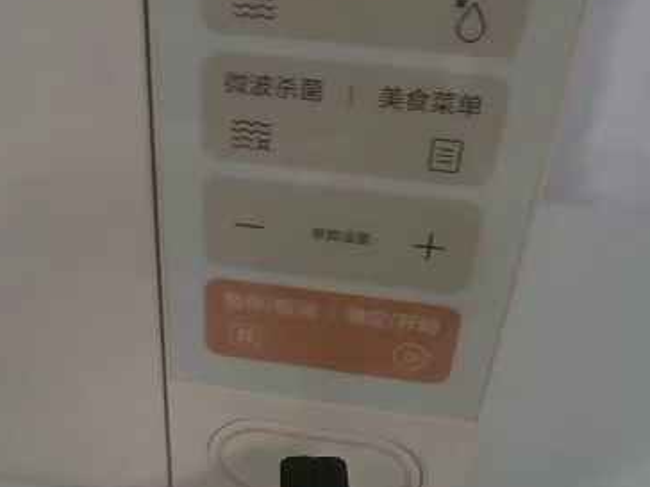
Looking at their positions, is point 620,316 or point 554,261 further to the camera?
point 554,261

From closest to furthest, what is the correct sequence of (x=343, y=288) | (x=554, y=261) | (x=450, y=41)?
(x=450, y=41) → (x=343, y=288) → (x=554, y=261)

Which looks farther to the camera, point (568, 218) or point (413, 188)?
point (568, 218)

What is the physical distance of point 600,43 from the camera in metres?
0.454

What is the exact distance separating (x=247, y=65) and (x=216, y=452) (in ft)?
0.359

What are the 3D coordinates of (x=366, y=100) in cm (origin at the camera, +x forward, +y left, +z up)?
(13.5, -0.8, 2.7)

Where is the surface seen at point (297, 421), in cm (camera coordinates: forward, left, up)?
(18.2, 0.7, -4.6)

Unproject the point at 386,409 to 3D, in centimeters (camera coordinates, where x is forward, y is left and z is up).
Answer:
(17.7, -1.5, -4.1)

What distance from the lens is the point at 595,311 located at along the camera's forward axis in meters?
0.331

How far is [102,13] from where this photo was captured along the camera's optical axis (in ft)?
0.430

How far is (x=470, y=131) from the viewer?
5.38 inches

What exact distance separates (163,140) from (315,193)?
33 mm

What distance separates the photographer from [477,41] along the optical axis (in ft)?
0.419

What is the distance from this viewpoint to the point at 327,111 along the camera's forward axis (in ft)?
0.449

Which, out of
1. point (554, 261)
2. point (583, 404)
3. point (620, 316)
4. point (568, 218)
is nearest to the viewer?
point (583, 404)

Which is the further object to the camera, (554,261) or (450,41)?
(554,261)

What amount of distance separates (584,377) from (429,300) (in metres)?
0.164

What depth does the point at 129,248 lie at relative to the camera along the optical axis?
0.159m

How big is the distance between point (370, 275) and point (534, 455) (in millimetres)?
138

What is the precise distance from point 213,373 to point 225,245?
0.128 feet

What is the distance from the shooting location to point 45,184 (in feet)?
0.502

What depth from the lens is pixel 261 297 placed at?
0.162 m
